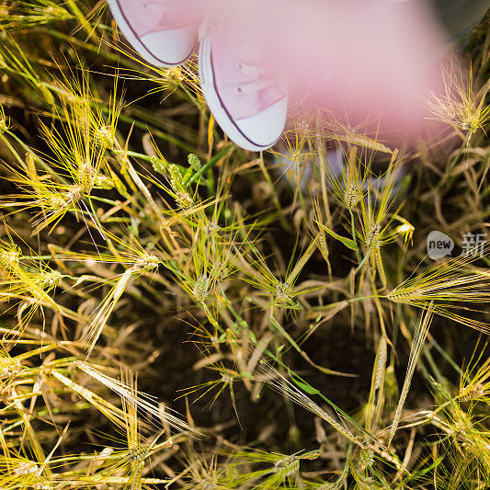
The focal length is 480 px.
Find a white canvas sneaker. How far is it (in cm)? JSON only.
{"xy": [242, 91], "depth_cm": 54.2}
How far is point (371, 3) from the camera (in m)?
0.493
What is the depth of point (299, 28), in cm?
49.8
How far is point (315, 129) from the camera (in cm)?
68.3
